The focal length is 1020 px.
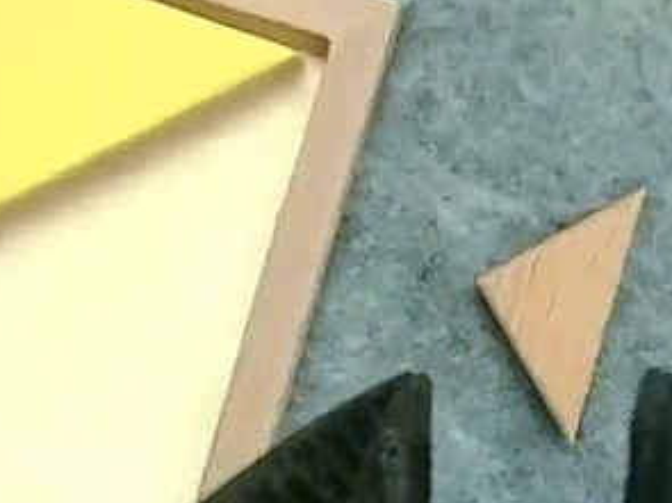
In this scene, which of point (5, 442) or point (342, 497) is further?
point (5, 442)

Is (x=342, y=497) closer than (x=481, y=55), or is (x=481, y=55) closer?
(x=342, y=497)

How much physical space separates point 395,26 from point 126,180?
0.055 m

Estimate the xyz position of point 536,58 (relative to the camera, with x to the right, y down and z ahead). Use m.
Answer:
(0.036, -0.035, 0.182)

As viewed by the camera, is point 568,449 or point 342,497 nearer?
point 342,497

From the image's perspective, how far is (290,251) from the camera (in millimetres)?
184

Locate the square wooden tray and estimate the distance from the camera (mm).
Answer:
(342, 110), 179 mm

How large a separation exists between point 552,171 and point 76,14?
0.285ft

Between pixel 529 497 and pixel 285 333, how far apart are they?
0.054 m

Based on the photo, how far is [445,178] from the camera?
186 mm

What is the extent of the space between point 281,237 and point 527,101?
5.0cm

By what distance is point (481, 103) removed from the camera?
0.602ft

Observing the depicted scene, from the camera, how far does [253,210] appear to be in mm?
188

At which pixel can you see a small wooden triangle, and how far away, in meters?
[566, 306], 0.177 meters

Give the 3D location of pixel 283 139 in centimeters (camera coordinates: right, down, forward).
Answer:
(-0.9, -2.0, 18.5)

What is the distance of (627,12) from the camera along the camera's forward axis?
0.179 meters

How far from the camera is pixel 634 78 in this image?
17.9 cm

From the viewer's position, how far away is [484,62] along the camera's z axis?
0.600 feet

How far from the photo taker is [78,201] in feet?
0.630
